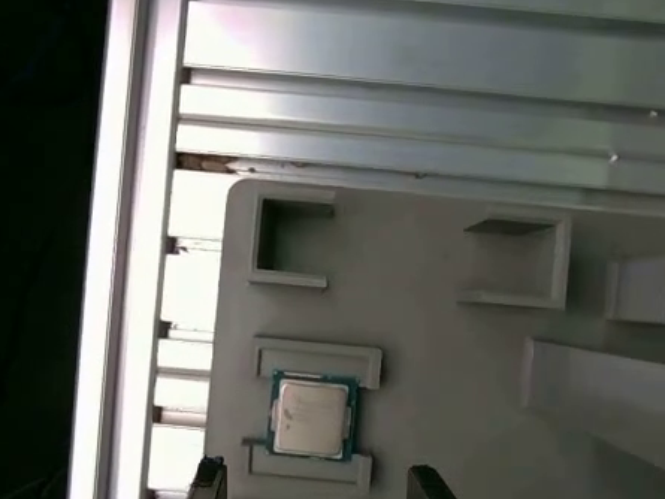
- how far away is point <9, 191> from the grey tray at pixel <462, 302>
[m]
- 1.068 meters
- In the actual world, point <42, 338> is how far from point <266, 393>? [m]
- 0.975 meters
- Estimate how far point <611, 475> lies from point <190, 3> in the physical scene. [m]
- 0.293 meters
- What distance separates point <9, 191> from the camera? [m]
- 1.091 meters
